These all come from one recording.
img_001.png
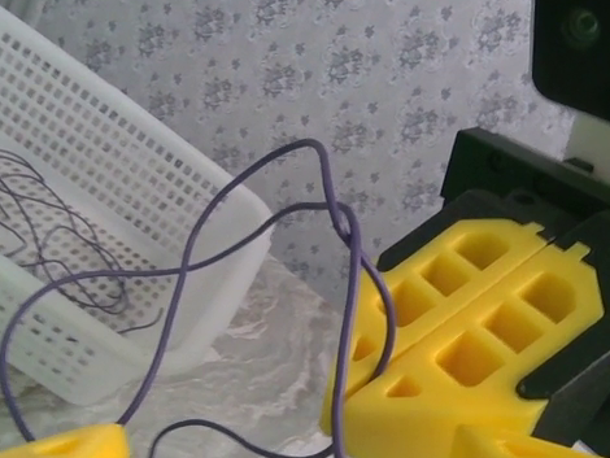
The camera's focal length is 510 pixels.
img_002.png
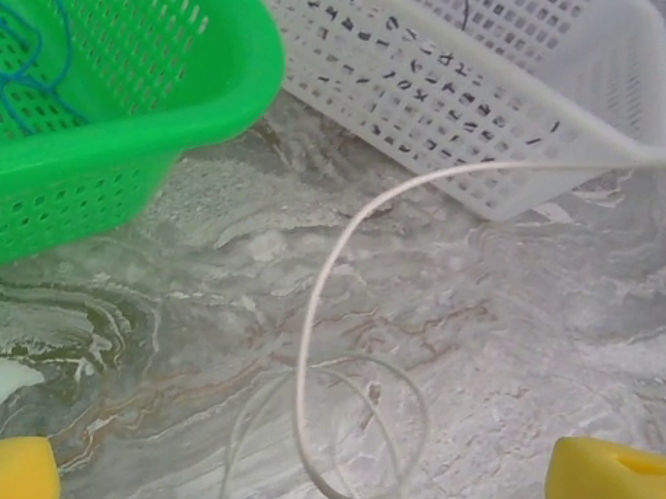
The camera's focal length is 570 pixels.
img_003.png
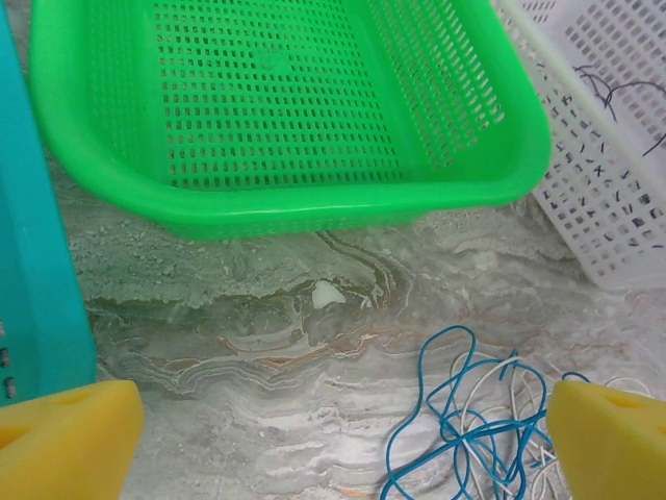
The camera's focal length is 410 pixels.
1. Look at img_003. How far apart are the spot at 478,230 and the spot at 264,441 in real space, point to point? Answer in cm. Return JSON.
{"answer_cm": 22}
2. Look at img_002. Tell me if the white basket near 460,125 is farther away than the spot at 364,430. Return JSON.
{"answer": true}
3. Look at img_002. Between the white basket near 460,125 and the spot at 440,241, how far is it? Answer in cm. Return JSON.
{"answer_cm": 7}
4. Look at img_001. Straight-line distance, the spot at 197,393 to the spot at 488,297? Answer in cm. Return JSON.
{"answer_cm": 33}
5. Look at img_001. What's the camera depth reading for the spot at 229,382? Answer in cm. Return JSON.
{"answer_cm": 43}
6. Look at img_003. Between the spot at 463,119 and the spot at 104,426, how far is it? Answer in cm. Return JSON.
{"answer_cm": 28}
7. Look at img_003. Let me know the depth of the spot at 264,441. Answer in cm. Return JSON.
{"answer_cm": 22}
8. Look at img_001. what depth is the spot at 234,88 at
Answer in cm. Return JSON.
{"answer_cm": 68}
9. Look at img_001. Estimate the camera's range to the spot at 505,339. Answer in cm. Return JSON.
{"answer_cm": 11}
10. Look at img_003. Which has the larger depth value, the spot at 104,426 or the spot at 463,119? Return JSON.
{"answer": "spot at 463,119"}
